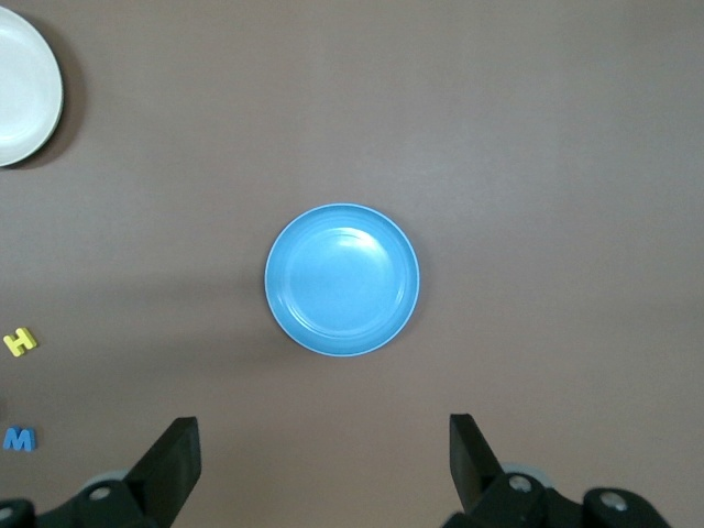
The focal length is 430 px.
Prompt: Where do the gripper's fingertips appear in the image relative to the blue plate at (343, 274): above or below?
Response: Below.

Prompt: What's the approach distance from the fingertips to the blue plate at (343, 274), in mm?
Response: 399 mm.

